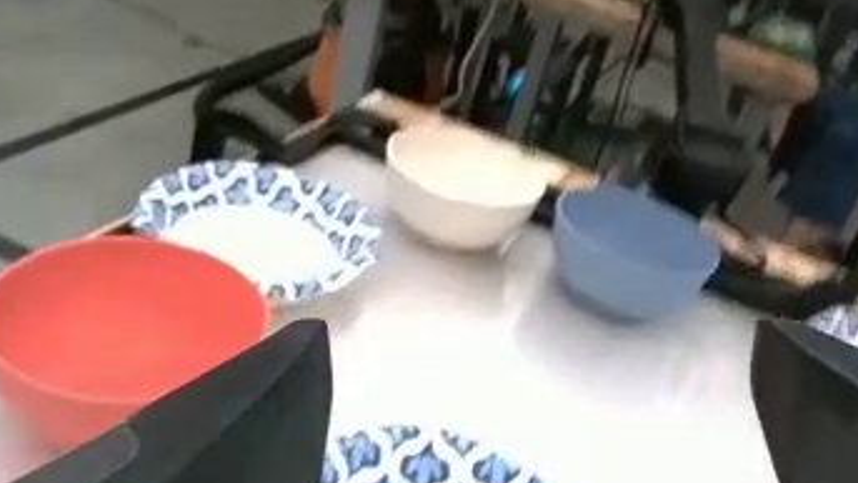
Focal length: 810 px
how wide would u say the blue bowl at (x=619, y=286) is
Report lengths in cm. Format: JSON
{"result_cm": 13.3}
Which would the camera see as farther away: the red bowl at (x=118, y=314) or the blue bowl at (x=619, y=286)? Format: JSON
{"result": "blue bowl"}
How far are the cream bowl at (x=451, y=213) and the blue bowl at (x=619, y=286) from each other in cm? Format: JSON
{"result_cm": 16.2}
